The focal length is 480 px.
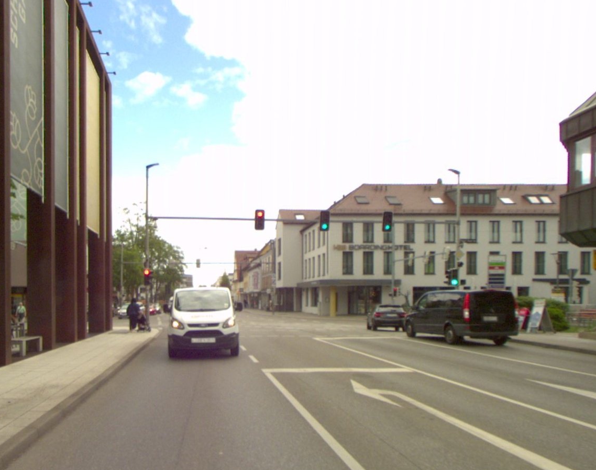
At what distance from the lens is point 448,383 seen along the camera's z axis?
1009cm

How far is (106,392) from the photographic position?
8.07 metres

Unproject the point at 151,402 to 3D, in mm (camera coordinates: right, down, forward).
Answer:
(-2450, 2763, 7311)

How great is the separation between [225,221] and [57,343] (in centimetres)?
1115

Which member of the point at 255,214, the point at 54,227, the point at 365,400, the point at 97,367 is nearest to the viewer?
the point at 365,400

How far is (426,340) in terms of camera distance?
20517 mm

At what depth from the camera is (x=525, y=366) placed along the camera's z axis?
514 inches

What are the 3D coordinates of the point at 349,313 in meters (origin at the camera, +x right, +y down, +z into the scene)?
(5.10, 8.77, 53.58)

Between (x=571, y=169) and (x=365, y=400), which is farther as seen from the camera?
(x=571, y=169)

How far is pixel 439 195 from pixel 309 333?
120ft

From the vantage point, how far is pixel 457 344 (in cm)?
1697

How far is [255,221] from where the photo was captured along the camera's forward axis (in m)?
24.5

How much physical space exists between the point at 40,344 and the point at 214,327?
16.8 feet

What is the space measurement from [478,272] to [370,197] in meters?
13.4

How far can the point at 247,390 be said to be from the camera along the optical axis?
8.59 metres

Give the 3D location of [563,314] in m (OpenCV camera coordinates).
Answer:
(13.87, 4.57, 29.00)

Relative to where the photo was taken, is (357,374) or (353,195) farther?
(353,195)

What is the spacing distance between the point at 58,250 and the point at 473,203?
4753 cm

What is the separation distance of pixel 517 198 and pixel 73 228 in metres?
52.1

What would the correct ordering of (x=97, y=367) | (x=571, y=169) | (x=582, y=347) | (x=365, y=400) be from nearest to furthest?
(x=365, y=400)
(x=97, y=367)
(x=582, y=347)
(x=571, y=169)

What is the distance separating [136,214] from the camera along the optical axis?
6753 cm

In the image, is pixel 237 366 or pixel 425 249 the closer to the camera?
pixel 237 366

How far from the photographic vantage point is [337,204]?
64185 mm
